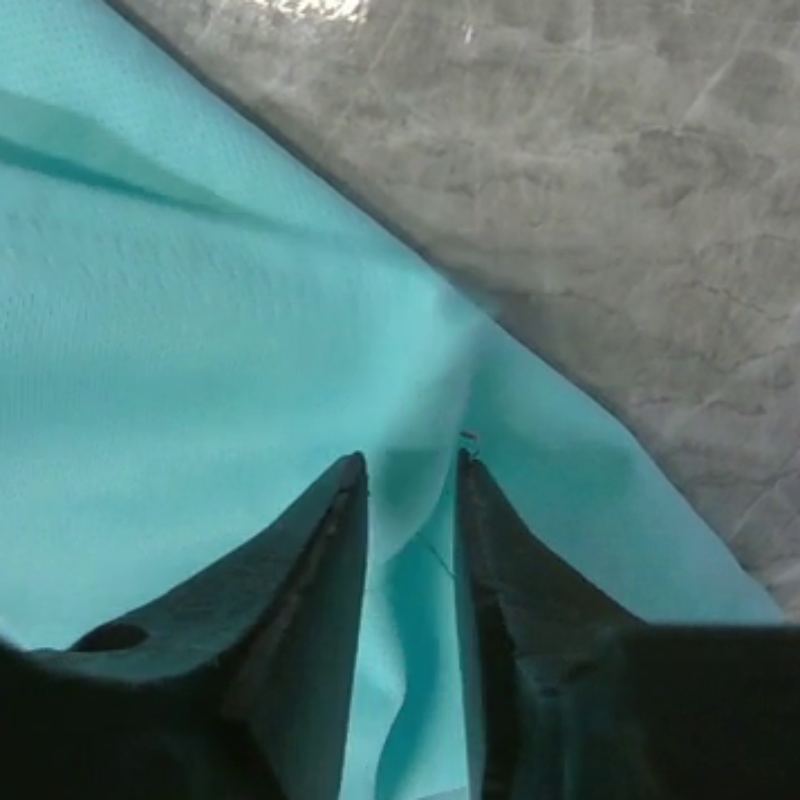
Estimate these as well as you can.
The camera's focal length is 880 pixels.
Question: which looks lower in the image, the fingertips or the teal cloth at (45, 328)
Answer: The fingertips are lower in the image.

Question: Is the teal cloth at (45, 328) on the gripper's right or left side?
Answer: I'm going with left.

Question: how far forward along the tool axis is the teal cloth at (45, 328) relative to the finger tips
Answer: Around 4 cm forward.

